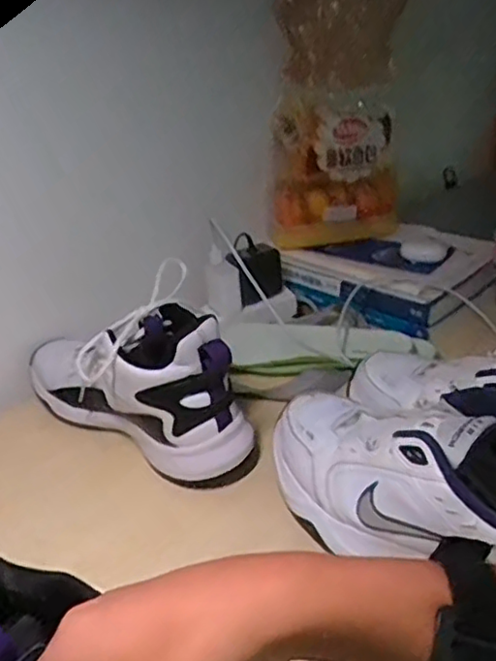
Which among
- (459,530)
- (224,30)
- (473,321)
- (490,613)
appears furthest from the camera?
(224,30)

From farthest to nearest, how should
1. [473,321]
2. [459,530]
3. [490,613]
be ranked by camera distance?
[473,321] → [459,530] → [490,613]

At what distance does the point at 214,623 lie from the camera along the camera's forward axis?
0.815 feet

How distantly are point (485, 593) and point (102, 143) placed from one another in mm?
765

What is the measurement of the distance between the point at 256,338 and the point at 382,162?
322mm

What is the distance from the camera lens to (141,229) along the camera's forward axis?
89.8 cm

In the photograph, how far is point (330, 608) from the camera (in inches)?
9.72

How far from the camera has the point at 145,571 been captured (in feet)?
1.589

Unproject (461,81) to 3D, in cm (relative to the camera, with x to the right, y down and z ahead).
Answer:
(27.3, -31.8, 80.6)

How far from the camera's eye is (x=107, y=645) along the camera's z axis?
0.254 m

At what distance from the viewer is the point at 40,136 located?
848 millimetres

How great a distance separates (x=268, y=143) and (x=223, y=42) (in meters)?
0.138

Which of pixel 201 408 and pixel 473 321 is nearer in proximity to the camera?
pixel 201 408

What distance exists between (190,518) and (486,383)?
0.257 metres

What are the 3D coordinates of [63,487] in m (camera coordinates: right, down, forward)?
(-0.164, 0.139, 0.573)

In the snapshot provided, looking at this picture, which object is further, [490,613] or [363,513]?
[363,513]

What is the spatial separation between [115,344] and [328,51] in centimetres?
49.7

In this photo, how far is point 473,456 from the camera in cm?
45.5

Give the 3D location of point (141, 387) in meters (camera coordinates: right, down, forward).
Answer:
(-0.086, 0.046, 0.518)

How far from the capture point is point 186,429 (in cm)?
53.3

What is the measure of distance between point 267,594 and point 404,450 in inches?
7.60

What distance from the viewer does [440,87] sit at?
85.5 cm

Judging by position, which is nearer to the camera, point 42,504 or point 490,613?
point 490,613
